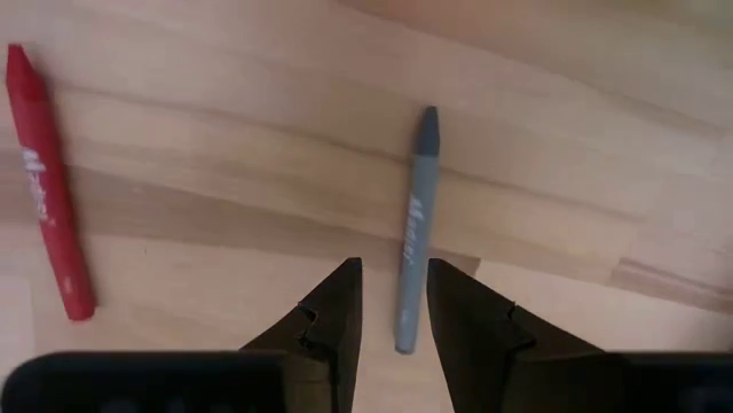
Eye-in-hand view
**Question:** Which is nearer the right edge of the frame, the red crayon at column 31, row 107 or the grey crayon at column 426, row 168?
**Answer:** the grey crayon

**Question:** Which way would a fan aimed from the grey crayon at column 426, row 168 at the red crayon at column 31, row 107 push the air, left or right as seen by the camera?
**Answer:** left

